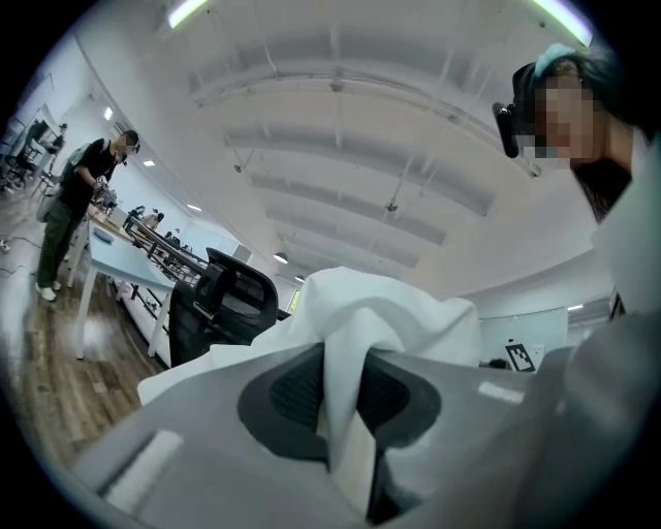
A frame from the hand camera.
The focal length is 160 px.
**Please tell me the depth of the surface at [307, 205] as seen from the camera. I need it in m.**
~4.242 metres

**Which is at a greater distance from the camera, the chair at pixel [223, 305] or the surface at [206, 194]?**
the surface at [206, 194]

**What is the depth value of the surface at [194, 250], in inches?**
~201.4 inches

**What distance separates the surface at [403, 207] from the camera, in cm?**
~306.0 centimetres

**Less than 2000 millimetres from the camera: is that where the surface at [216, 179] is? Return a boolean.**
false

